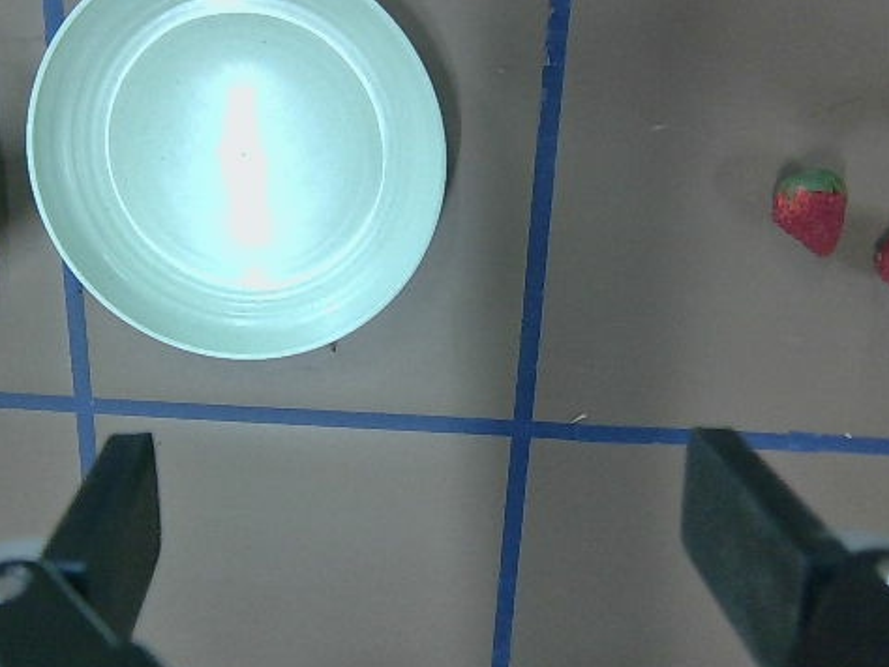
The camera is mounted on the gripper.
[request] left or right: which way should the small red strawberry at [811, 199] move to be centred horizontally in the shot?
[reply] Left.
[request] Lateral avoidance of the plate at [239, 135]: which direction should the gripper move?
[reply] Right.
